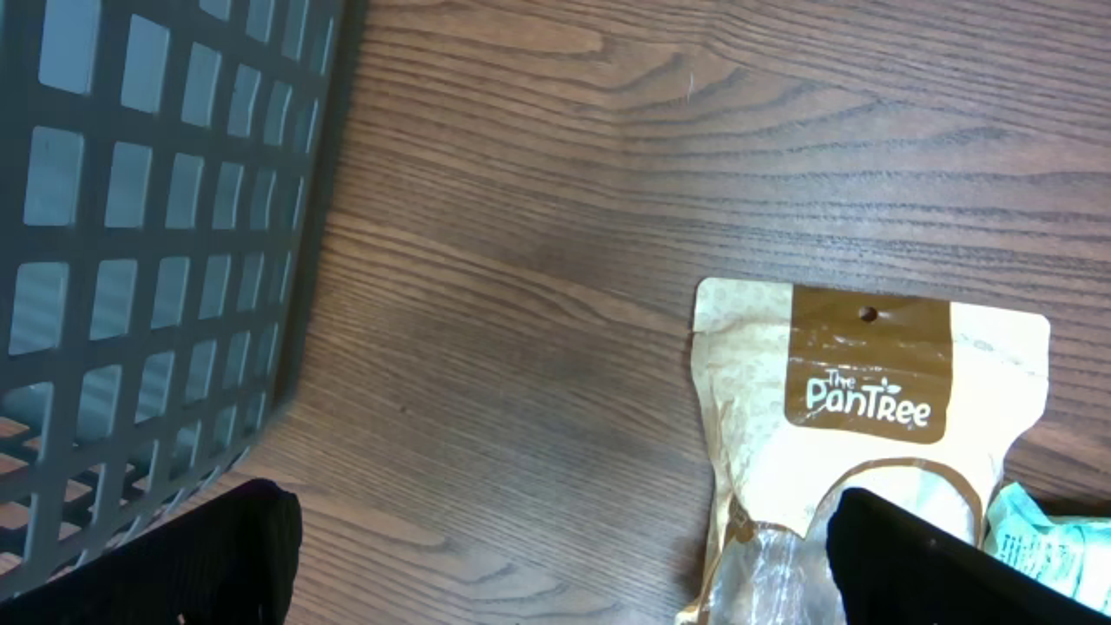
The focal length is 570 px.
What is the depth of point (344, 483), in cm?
33.3
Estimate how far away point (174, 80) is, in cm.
17.6
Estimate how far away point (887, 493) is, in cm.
25.2
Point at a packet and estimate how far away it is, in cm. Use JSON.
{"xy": [874, 391], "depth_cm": 24.6}
